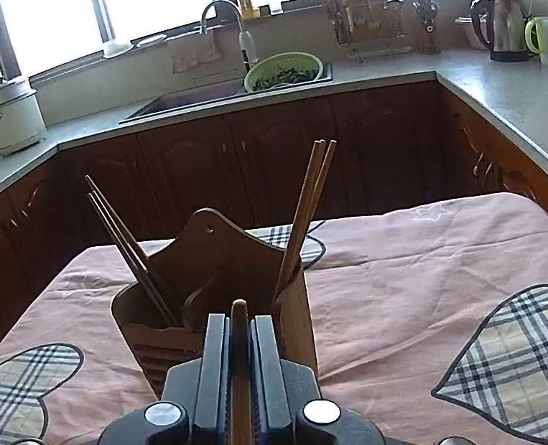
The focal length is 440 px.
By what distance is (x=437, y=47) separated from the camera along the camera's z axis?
1590mm

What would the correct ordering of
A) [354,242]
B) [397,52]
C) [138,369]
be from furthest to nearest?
[397,52] → [354,242] → [138,369]

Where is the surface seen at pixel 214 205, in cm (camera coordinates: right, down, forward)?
(-21.9, -6.2, 161.9)

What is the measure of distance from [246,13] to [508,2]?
3.569 feet

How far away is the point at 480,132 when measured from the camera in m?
0.985

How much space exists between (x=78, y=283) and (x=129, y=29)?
72.32 inches

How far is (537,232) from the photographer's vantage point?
515 mm

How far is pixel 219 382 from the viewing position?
0.284 feet

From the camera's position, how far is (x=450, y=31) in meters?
1.593

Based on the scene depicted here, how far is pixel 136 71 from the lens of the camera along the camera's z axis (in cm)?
197.6

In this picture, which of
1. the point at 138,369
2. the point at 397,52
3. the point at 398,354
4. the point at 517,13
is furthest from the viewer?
the point at 397,52

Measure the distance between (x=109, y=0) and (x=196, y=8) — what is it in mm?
485

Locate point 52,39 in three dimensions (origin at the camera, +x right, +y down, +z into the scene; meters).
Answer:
(-1.218, -1.029, 2.093)

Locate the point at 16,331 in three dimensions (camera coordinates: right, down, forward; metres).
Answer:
(-0.378, 0.165, 0.561)

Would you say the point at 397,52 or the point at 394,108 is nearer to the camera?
the point at 394,108

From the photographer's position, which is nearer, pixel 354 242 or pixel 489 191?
pixel 354 242

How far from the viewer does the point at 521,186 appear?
2.540ft

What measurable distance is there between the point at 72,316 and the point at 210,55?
157.3 centimetres

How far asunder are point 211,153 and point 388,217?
0.980 meters

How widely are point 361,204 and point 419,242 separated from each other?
39.07 inches

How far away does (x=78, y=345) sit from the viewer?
0.511 metres

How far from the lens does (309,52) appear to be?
1.826 m

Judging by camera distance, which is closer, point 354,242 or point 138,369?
point 138,369
